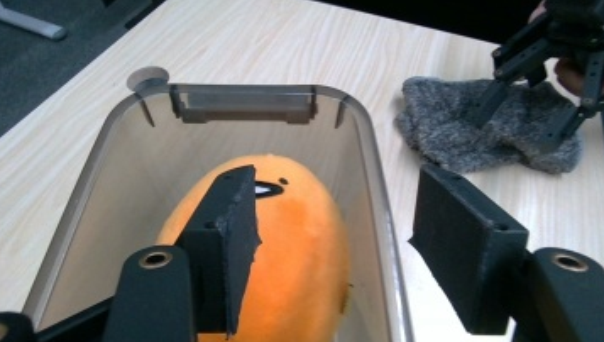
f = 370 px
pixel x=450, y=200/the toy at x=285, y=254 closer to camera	Pixel x=450, y=200
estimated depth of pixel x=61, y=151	375 millimetres
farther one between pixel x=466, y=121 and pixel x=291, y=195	Pixel x=466, y=121
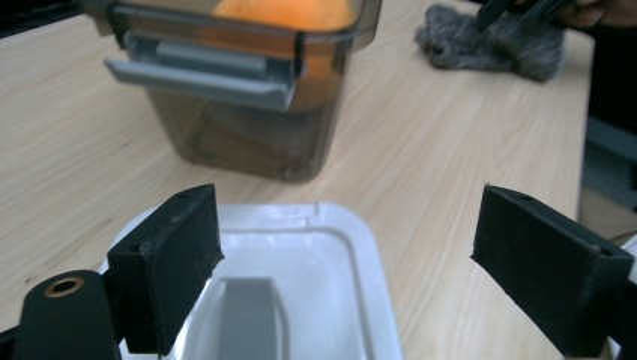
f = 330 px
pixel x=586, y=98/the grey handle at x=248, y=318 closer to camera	The grey handle at x=248, y=318
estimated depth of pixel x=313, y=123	210 millimetres
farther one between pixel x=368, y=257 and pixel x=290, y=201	Pixel x=290, y=201
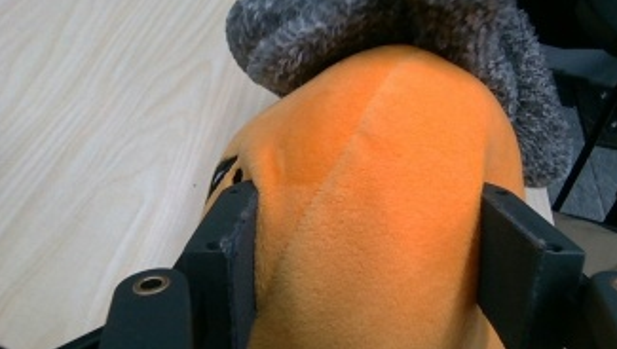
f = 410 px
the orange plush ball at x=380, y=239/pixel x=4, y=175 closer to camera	The orange plush ball at x=380, y=239
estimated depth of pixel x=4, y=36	320 millimetres
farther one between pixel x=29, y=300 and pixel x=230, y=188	Pixel x=29, y=300
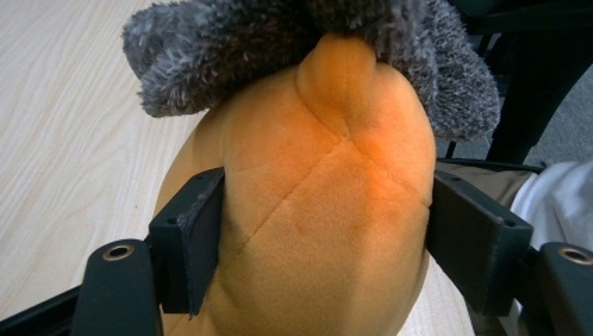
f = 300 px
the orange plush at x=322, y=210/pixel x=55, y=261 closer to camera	The orange plush at x=322, y=210
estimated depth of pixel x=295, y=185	76 millimetres
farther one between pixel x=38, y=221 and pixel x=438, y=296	Pixel x=38, y=221
